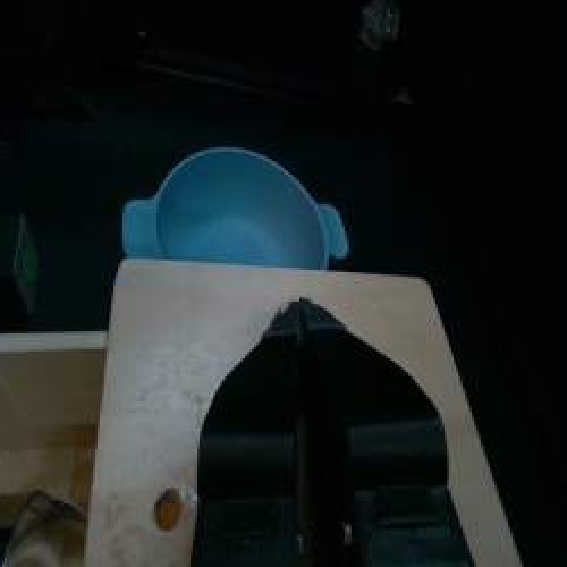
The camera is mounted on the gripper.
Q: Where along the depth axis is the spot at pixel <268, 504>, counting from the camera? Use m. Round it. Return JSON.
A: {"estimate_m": 0.07}
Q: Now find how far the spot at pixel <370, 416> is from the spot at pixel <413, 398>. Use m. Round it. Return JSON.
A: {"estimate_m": 0.01}
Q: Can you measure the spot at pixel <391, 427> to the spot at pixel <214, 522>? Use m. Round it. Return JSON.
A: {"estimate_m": 0.04}
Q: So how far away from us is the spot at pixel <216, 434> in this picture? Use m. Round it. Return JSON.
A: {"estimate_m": 0.07}
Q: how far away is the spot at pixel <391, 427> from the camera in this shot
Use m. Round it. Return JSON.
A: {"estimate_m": 0.07}
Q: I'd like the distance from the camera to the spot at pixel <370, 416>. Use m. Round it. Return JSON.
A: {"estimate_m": 0.08}
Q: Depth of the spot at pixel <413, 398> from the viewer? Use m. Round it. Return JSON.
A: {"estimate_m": 0.08}
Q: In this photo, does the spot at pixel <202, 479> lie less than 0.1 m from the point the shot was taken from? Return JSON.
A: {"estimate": true}
